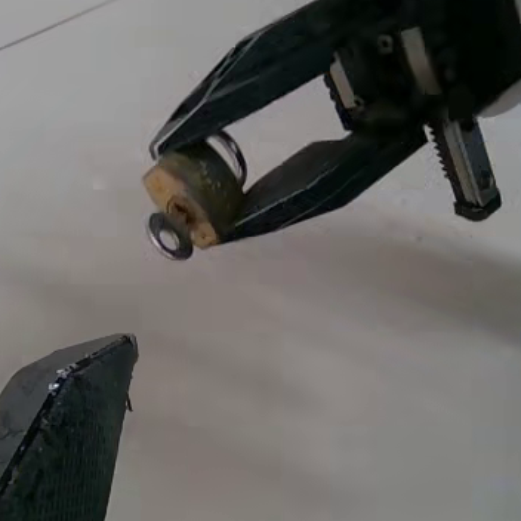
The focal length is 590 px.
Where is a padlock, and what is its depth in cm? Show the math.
Pixel: (187, 197)
Edge pixels: (180, 149), (212, 244)
Apparent size = sqrt((212 - 180)^2 + (244 - 149)^2) = 100 px
Physical size: about 2.5 cm
Depth = focal length * physical size / apparent size = 590 * 2.5 / 100 = 14.8 cm
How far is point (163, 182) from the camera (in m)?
0.144
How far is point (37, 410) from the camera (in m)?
0.069
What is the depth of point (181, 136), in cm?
14.0
